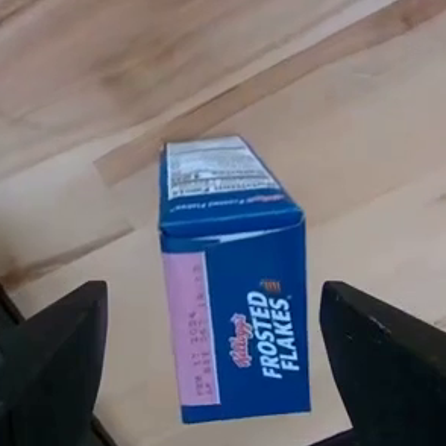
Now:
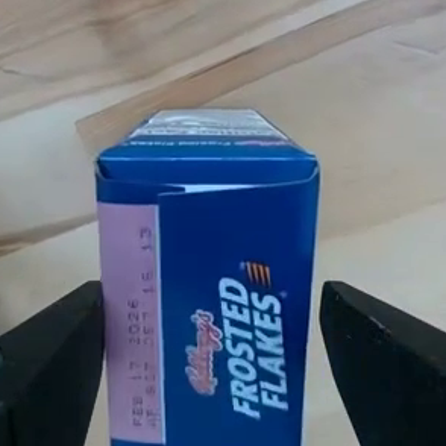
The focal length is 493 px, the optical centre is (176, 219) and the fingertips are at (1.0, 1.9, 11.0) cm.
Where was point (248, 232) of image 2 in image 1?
[263, 261]
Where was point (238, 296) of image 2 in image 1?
[260, 302]
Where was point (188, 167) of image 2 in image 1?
[221, 224]
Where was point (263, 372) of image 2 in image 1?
[280, 348]
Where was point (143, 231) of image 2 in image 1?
[195, 269]
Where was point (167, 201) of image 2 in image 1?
[210, 249]
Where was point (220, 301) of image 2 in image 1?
[249, 306]
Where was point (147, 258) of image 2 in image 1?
[199, 285]
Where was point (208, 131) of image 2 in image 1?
[222, 185]
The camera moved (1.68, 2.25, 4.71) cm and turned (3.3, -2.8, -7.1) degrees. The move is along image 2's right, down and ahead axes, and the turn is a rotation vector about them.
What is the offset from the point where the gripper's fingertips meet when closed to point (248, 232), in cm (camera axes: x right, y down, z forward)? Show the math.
Match in image 1: (263, 261)
Lens distortion: small
Without the rotation = (263, 261) rotated by (-3.3, 2.8, 7.1) degrees = (281, 302)
Disparity in y = 302 - 232 = 70 px
Pixels from centre = 302 - 219 = 83 px
Depth = (focal length × move down - pixels from centre × move ahead) / disparity = (493 × 2.25 - 83 × 4.71) / 70 = (1109.25 - 390.93) / 70 = 718.32 / 70 = 10.3 cm
Right of the camera = (x - centre x) × depth / focal length = (248 - 176) × 10.3 / 493 = 1.5 cm
Down from the camera = (y - centre y) × depth / focal length = (232 - 219) × 10.3 / 493 = 0.3 cm
From the fingertips = (right, down, depth) - fingertips = (1.5, 0.3, 10.3) - (1.0, 1.9, 11.0) = (0.5, -1.6, -0.7) cm
Would closing now pinch that exact spot? maybe
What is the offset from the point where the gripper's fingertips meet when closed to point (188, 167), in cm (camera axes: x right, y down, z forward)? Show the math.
Match in image 1: (221, 224)
Lens distortion: small
Without the rotation = (221, 224) rotated by (-3.3, 2.8, 7.1) degrees = (243, 260)
Disparity in y = 260 - 167 = 93 px
Pixels from centre = 260 - 219 = 41 px
Depth = (focal length × move down - pixels from centre × move ahead) / disparity = (493 × 2.25 - 41 × 4.71) / 93 = (1109.25 - 193.11) / 93 = 916.14 / 93 = 9.9 cm
Right of the camera = (x - centre x) × depth / focal length = (188 - 176) × 9.9 / 493 = 0.2 cm
Down from the camera = (y - centre y) × depth / focal length = (167 - 219) × 9.9 / 493 = -1.0 cm
From the fingertips = (right, down, depth) - fingertips = (0.2, -1.0, 9.9) - (1.0, 1.9, 11.0) = (-0.8, -2.9, -1.1) cm
Would closing now pinch that exact spot? no
